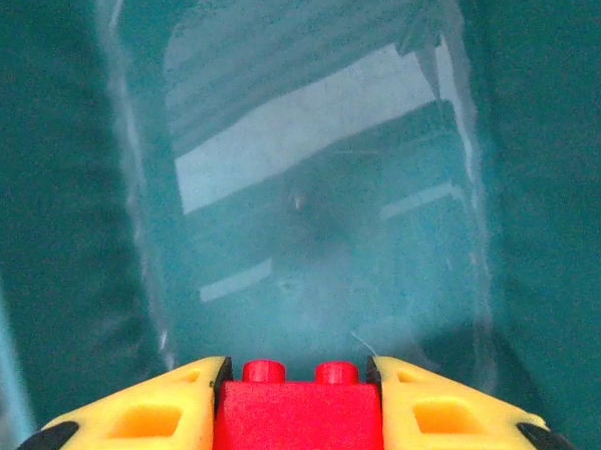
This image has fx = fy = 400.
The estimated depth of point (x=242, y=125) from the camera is 157 millimetres.
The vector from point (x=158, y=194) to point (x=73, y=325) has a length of 60 millimetres.
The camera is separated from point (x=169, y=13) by 153 millimetres.
